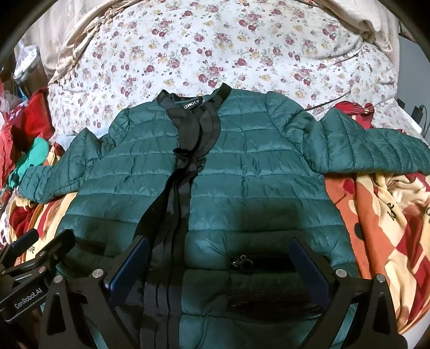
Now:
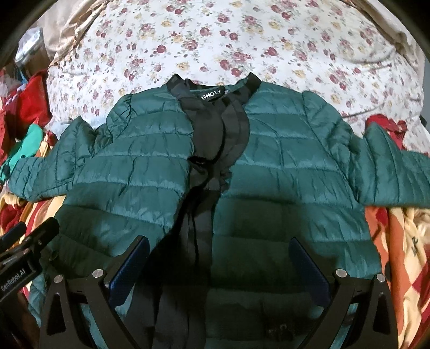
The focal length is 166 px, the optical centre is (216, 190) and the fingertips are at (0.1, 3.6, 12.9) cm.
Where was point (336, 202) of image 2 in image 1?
[291, 172]
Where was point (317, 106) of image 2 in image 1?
[277, 103]
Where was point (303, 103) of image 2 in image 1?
[265, 102]
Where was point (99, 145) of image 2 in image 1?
[105, 150]
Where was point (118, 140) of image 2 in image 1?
[121, 145]
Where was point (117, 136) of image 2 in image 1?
[119, 142]
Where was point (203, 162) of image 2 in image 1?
[185, 154]
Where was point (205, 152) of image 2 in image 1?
[186, 147]
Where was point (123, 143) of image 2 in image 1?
[125, 147]
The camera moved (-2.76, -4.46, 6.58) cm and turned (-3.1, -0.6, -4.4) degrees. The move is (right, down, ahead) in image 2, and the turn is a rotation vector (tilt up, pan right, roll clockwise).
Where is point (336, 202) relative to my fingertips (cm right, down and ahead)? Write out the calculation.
Same point in image 1: (291, 172)
Lens distortion: too large to triangulate
Depth by eye ≈ 16.1 cm
Right of the camera ≈ 14.4 cm
Down from the camera ≈ 1.5 cm
Offset = (right, down, depth) - fingertips = (14.4, 1.5, 16.1) - (0.1, 3.6, 12.9) = (14.3, -2.1, 3.2) cm
Would the fingertips close on that exact spot? no
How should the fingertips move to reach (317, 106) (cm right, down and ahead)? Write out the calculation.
Same point in image 1: (277, 103)
Lens distortion: too large to triangulate
Depth by eye ≈ 21.9 cm
Right of the camera ≈ 17.3 cm
Down from the camera ≈ -14.3 cm
Offset = (right, down, depth) - fingertips = (17.3, -14.3, 21.9) - (0.1, 3.6, 12.9) = (17.2, -17.9, 9.0) cm
Would the fingertips close on that exact spot? no
